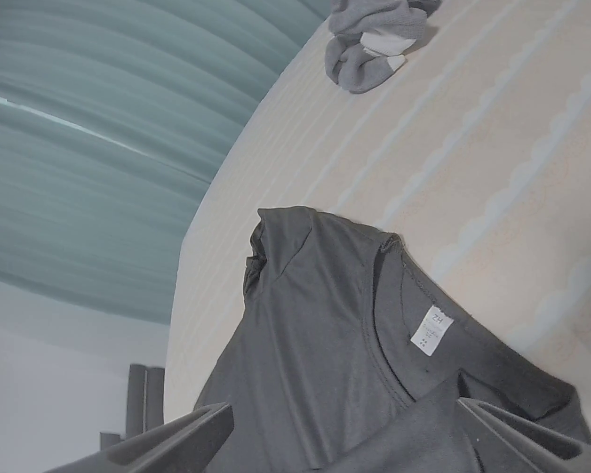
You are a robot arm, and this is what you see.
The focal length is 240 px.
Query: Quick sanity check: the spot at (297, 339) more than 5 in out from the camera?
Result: Yes
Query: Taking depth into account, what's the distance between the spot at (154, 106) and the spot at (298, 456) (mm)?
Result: 1712 mm
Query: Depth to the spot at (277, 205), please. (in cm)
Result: 44.5 cm
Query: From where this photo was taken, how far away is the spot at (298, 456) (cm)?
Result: 18.0 cm
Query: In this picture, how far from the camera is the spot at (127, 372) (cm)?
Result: 185.5 cm
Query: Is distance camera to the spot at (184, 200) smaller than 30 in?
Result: No
